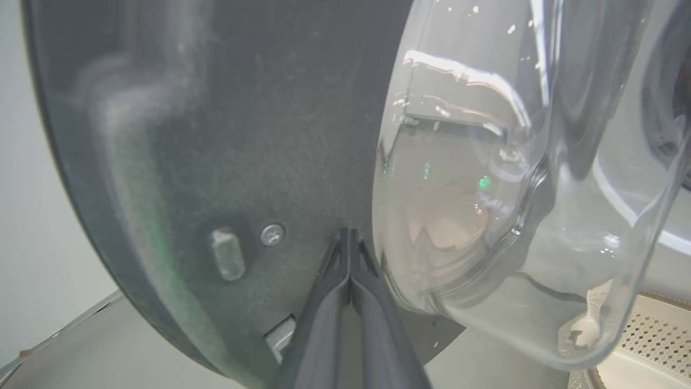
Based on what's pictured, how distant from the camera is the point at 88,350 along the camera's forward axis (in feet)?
1.840

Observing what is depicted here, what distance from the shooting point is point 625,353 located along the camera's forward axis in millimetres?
419

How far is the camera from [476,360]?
1.564 ft
